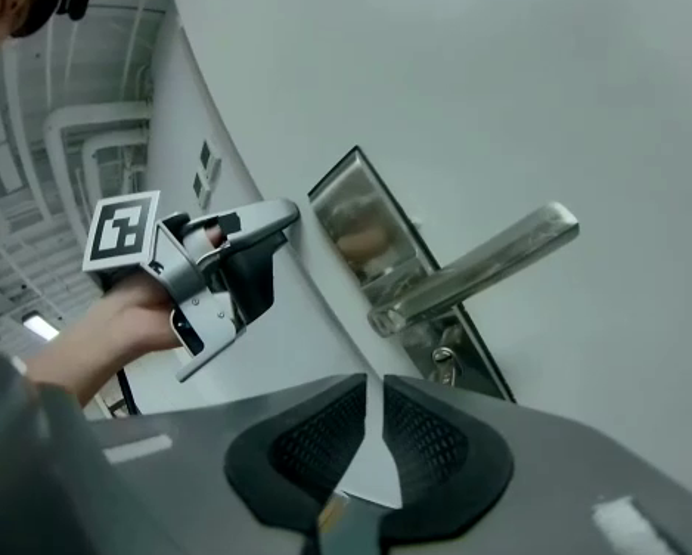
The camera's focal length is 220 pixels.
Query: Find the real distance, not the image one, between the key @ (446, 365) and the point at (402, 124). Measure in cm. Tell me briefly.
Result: Around 21.3 centimeters, point to point.
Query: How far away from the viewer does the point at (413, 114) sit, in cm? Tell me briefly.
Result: Maybe 13.9 centimeters.
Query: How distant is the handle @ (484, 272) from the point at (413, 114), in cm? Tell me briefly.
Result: Roughly 13.2 centimeters.
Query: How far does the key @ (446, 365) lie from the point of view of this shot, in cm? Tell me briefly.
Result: It's about 18.5 centimeters away.
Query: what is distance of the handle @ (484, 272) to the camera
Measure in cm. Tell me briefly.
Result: The depth is 9.7 centimeters.
